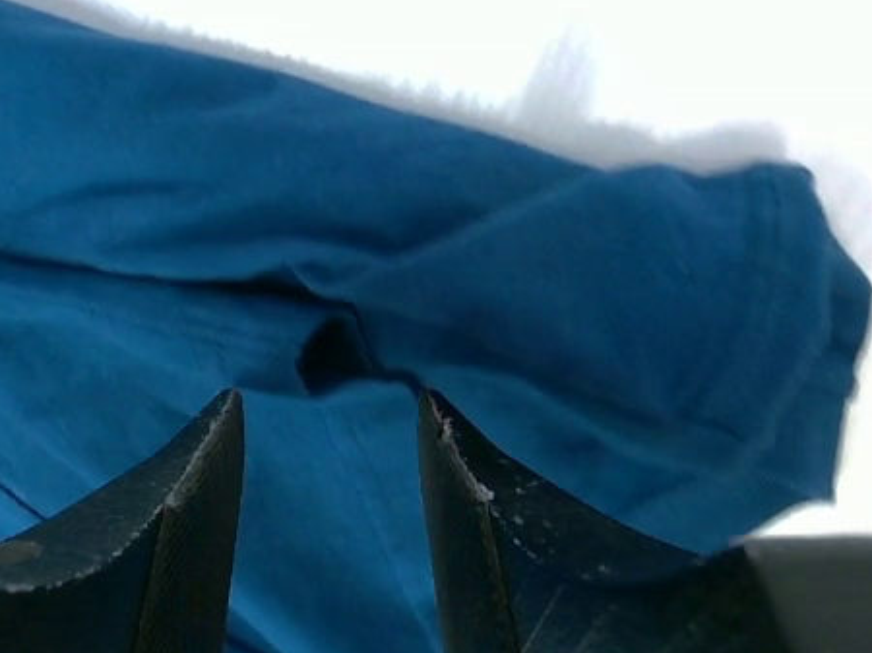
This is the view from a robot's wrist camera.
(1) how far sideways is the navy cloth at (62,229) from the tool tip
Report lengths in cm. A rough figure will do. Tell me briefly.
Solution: Around 6cm left.
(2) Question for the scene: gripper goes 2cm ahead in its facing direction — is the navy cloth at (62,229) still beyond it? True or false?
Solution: true
